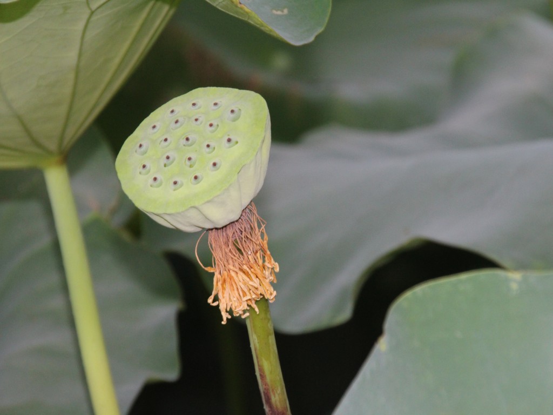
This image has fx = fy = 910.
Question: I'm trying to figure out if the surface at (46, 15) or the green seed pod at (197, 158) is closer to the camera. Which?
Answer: green seed pod at (197, 158)

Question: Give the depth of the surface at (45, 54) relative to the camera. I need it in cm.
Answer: 52.0

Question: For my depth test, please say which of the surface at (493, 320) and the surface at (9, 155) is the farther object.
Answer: surface at (9, 155)

